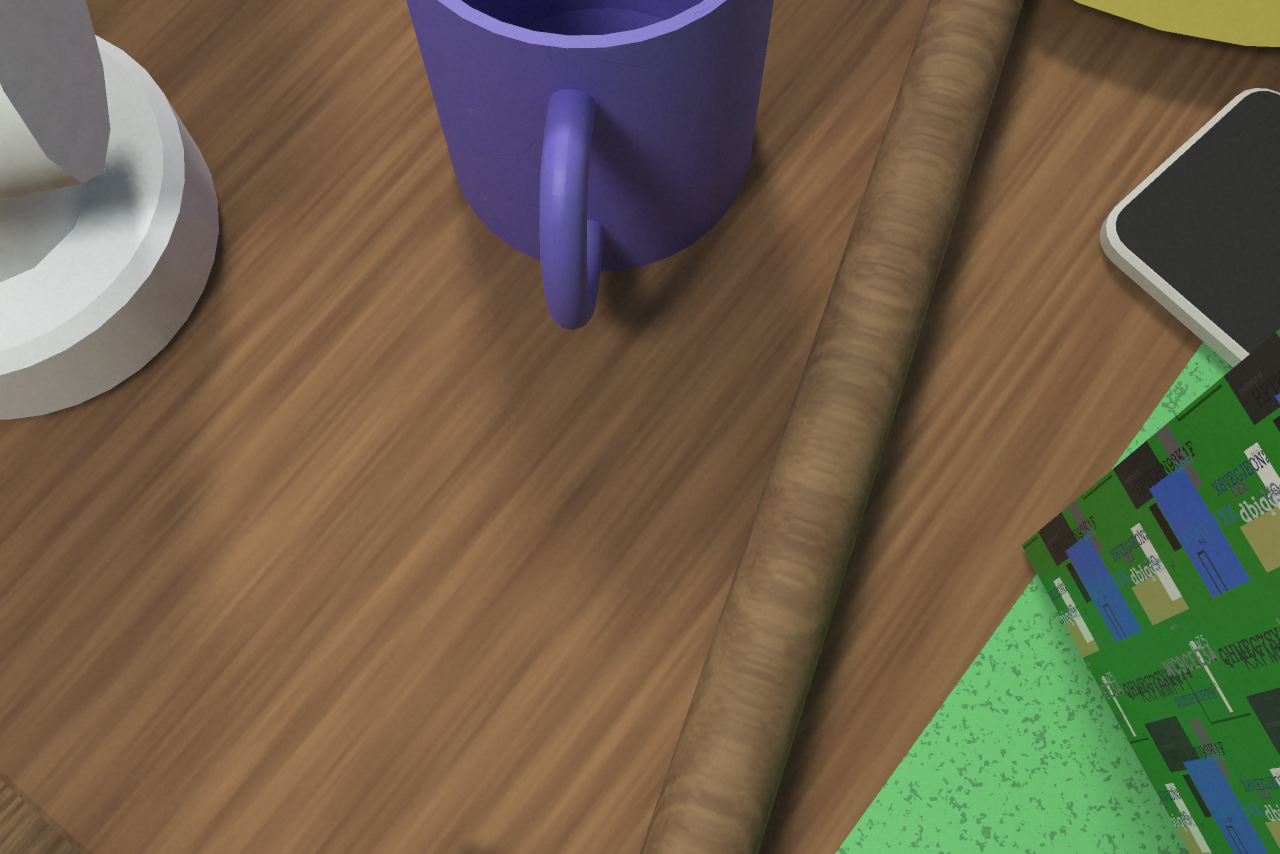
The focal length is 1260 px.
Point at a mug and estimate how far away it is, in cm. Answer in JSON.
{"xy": [636, 107], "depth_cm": 27.2}
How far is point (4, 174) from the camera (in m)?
0.253
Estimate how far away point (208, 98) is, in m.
0.364
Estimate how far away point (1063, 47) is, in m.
0.368
